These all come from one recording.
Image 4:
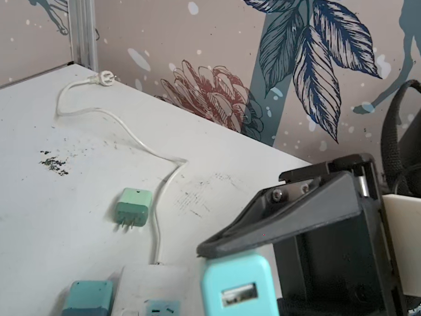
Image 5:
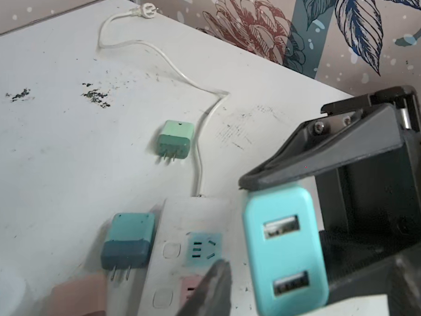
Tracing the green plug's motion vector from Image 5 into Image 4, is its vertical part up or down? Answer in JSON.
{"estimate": "down"}

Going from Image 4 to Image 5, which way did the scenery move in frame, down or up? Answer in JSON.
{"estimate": "up"}

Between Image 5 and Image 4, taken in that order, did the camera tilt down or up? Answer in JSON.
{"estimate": "up"}

